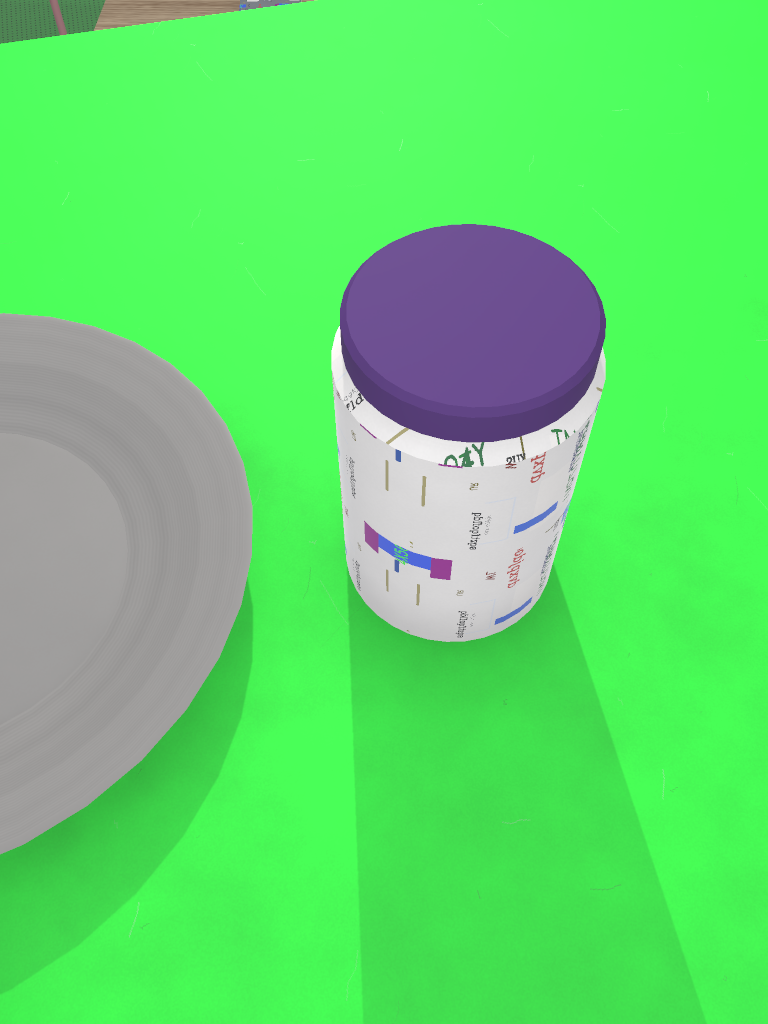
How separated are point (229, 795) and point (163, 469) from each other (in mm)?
141

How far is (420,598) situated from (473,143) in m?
0.318

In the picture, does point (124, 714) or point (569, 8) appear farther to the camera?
point (569, 8)

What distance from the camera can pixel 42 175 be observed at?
52.8 cm

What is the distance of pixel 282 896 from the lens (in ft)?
1.050

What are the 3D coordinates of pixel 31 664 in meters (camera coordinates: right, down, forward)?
(-0.135, 0.059, 0.363)

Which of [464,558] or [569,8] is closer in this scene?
[464,558]

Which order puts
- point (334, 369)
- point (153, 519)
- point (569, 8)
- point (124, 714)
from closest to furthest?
point (334, 369), point (124, 714), point (153, 519), point (569, 8)

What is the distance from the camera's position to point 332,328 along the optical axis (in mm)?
464

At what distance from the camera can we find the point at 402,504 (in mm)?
294

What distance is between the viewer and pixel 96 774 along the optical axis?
32.1 centimetres

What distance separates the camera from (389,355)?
0.265 meters

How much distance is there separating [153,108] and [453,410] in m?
0.404

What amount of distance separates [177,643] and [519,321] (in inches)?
6.93

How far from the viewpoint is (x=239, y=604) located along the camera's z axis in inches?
13.93

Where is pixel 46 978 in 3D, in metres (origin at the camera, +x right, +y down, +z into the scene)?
(-0.110, 0.151, 0.307)

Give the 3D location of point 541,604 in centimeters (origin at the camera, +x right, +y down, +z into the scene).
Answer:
(6.3, 3.7, 38.0)

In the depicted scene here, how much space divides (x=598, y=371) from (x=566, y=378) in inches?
1.13

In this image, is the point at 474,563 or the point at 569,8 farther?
the point at 569,8

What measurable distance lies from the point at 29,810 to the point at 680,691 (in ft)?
0.779

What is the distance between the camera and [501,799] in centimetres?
33.8

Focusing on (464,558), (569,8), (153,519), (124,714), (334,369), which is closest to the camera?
(334,369)

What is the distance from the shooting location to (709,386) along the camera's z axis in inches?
17.40
